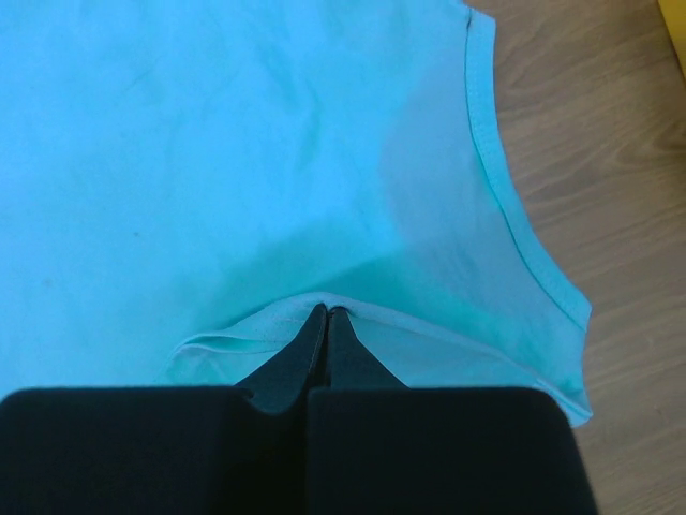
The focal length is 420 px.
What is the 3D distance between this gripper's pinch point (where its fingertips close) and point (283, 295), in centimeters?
10.2

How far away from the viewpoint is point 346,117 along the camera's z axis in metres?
0.241

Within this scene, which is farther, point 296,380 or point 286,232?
point 286,232

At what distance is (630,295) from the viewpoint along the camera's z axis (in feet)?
0.797

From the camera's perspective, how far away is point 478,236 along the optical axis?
0.798 feet

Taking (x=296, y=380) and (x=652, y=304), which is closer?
(x=296, y=380)

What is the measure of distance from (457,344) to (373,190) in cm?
10.1

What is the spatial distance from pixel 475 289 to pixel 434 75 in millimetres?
125

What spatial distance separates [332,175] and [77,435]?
0.723 feet

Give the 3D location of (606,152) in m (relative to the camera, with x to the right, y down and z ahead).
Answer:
(0.150, -0.062, 0.240)

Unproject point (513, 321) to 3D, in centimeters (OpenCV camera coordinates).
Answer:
(9.7, 3.6, 24.3)

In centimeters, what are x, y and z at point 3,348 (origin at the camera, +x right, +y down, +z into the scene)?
(-20.8, 5.4, 25.3)

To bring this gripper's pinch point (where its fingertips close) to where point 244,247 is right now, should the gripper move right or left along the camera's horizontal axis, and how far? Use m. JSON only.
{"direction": "left", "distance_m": 0.053}

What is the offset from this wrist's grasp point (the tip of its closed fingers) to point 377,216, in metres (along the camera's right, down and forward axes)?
(0.024, -0.045, 0.094)

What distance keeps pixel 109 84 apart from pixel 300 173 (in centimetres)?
12.4

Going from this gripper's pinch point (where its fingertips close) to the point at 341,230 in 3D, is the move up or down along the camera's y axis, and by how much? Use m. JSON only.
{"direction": "up", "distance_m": 0.037}

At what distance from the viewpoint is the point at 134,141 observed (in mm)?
245

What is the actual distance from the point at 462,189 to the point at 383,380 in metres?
0.181

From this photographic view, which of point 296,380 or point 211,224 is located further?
point 211,224

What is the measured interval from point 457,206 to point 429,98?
0.064 metres

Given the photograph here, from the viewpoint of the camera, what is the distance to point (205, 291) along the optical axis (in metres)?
0.248

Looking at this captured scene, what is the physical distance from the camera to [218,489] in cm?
3.5

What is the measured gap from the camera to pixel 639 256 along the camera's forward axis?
242 millimetres

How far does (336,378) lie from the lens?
8.5 cm

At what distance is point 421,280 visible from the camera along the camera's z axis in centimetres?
24.4
